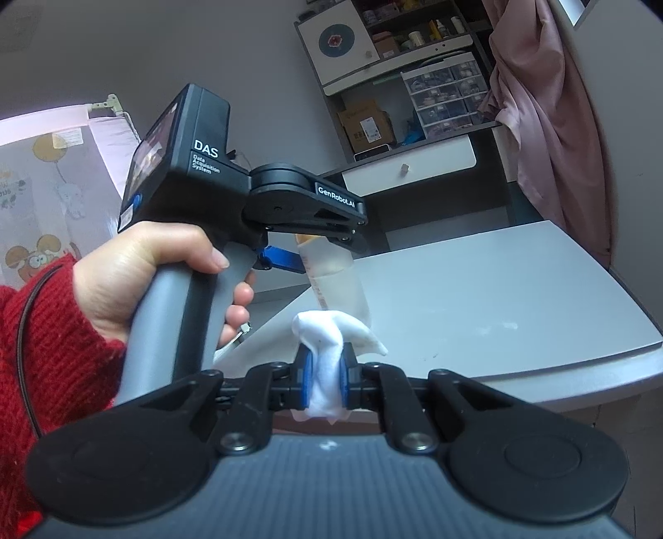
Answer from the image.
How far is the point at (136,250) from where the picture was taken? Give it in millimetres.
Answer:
approximately 135 mm
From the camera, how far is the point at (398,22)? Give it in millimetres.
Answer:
approximately 1171 mm
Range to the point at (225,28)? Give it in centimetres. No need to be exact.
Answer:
approximately 168 cm
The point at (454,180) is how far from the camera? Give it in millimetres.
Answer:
approximately 1531 mm
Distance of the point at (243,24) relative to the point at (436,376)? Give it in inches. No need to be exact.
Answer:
approximately 99 in
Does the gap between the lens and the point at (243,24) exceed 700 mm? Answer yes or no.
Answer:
yes
